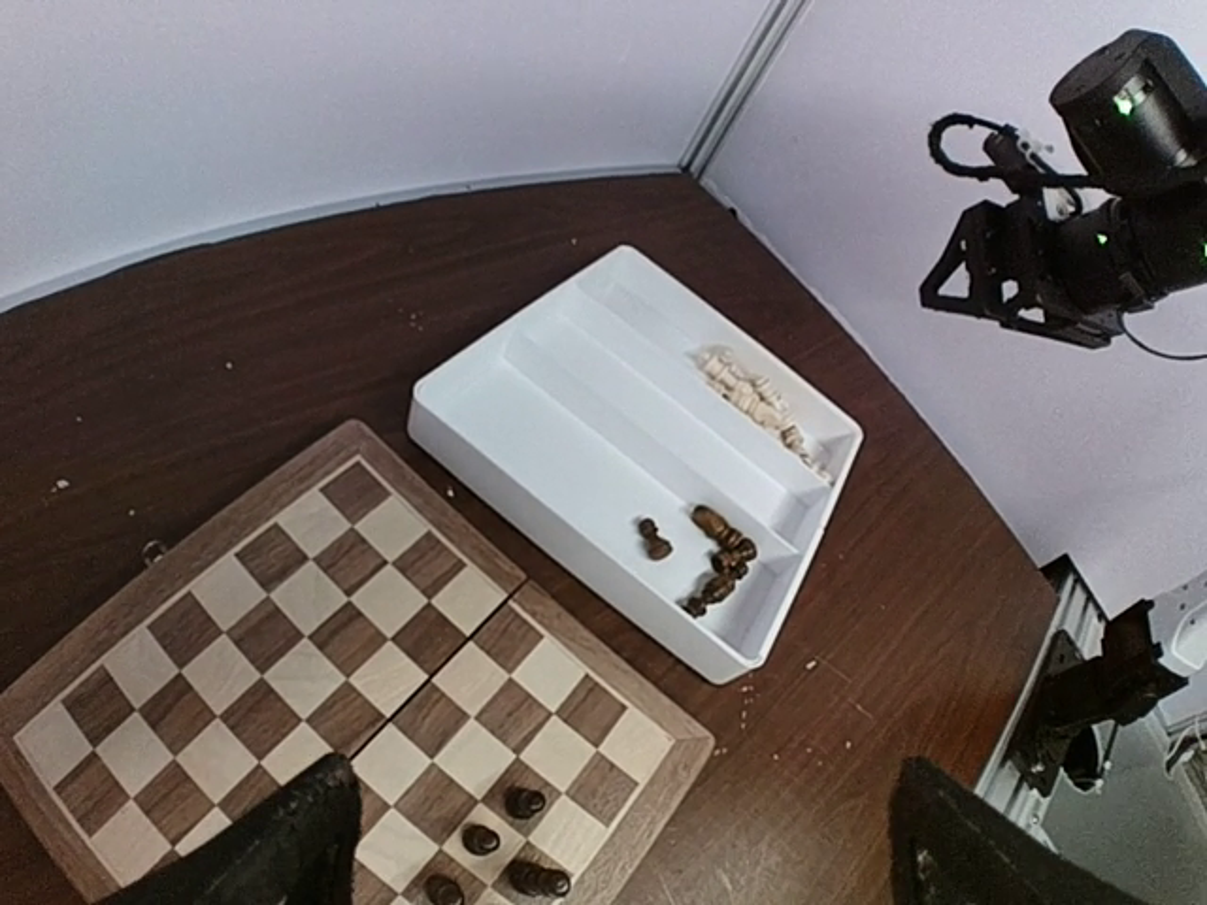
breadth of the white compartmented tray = 10.7 inches
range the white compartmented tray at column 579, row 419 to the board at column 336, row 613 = 9.0 inches
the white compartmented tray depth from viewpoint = 18.1 inches
